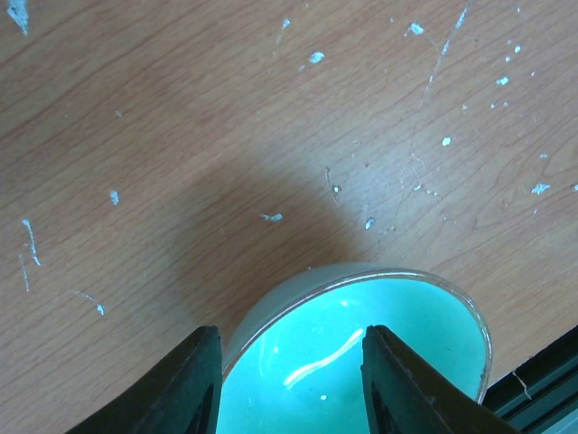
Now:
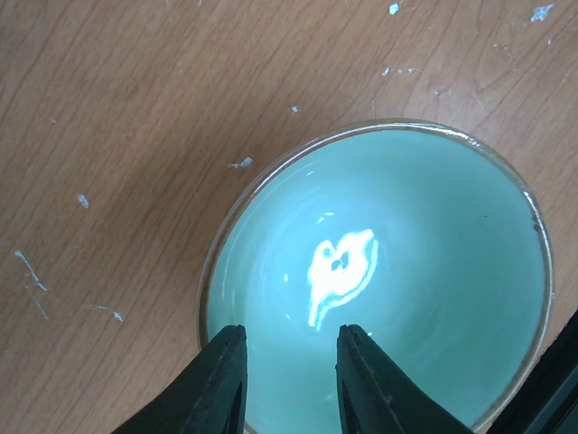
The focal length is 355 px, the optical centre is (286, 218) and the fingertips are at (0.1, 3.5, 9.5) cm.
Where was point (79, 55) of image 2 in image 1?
[171, 65]
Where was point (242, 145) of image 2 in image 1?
[280, 202]
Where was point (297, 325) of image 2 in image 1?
[272, 383]
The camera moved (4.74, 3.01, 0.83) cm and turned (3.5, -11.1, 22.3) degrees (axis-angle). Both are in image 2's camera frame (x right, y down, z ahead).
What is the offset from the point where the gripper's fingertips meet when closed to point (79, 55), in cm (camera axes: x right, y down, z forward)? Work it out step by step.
Same point in image 1: (171, 65)
Lens distortion: small
Without the rotation = (171, 65) rotated by (-3.5, 11.1, -22.3) degrees = (202, 135)
Disparity in x = 202 - 79 = 123 px
Pixels from centre = 202 - 286 = -84 px
Depth = (focal length * move right - pixels from centre * move ahead) / disparity = (355 * 4.74 - (-84) * 0.83) / 123 = (1682.7 - (-69.72)) / 123 = 1752.42 / 123 = 14.2 cm
Right of the camera = (x - centre x) * depth / focal length = (79 - 286) * 14.2 / 355 = -8.3 cm
Down from the camera = (y - centre y) * depth / focal length = (55 - 218) * 14.2 / 355 = -6.5 cm
From the fingertips = (right, down, depth) - fingertips = (-8.3, -6.5, 14.2) - (0.1, 3.5, 9.5) = (-8.4, -10.0, 4.7) cm
Is that point where the fingertips would close? no
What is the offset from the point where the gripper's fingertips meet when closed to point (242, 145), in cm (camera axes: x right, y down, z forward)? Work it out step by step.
Same point in image 1: (280, 202)
Lens distortion: small
Without the rotation = (280, 202) rotated by (-3.5, 11.1, -22.3) degrees = (346, 213)
Disparity in x = 346 - 242 = 104 px
Pixels from centre = 346 - 286 = 60 px
Depth = (focal length * move right - pixels from centre * move ahead) / disparity = (355 * 4.74 - 60 * 0.83) / 104 = (1682.7 - 49.8) / 104 = 1632.9 / 104 = 15.7 cm
Right of the camera = (x - centre x) * depth / focal length = (242 - 286) * 15.7 / 355 = -1.9 cm
Down from the camera = (y - centre y) * depth / focal length = (145 - 218) * 15.7 / 355 = -3.2 cm
From the fingertips = (right, down, depth) - fingertips = (-1.9, -3.2, 15.7) - (0.1, 3.5, 9.5) = (-2.0, -6.7, 6.2) cm
Is that point where the fingertips would close? no
